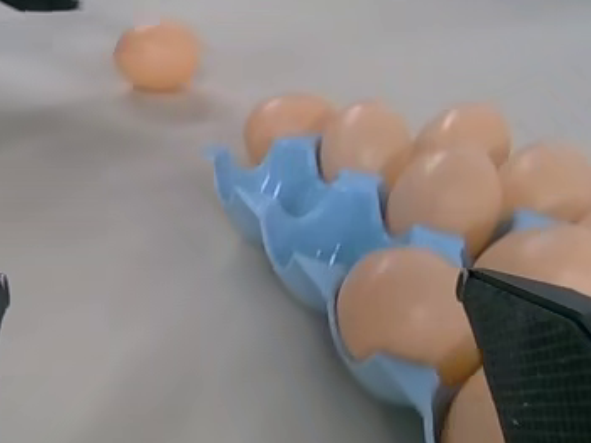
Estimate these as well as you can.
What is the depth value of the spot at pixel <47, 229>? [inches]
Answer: Roughly 10.5 in from the viewpoint.
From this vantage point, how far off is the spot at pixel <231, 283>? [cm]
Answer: Around 26.0 cm.
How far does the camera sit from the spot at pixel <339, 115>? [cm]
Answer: 30.9 cm from the camera.
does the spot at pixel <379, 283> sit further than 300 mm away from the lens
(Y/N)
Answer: N
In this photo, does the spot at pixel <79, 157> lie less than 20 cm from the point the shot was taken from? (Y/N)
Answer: N
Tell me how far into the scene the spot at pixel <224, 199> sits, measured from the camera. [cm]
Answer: 27.8 cm, roughly.
